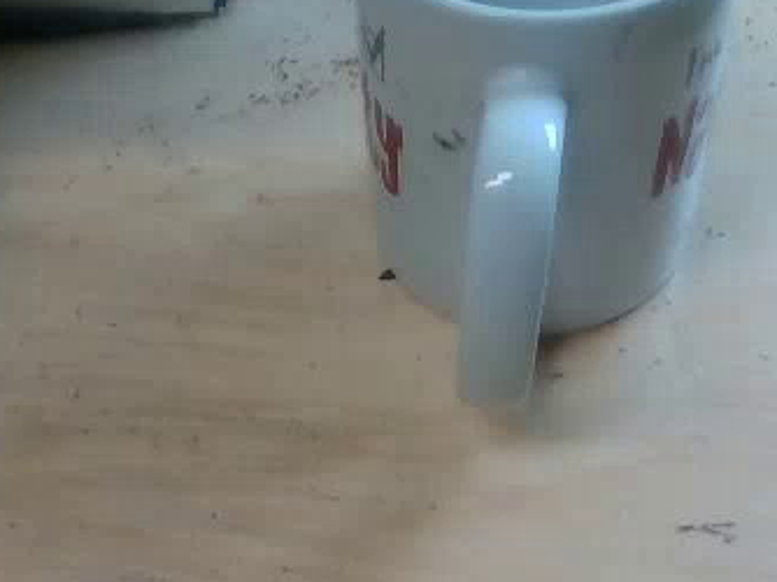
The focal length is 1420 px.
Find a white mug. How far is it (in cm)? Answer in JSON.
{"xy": [547, 75], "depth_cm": 27.5}
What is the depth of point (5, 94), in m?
0.410
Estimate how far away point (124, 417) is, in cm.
33.6
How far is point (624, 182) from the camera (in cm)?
30.5
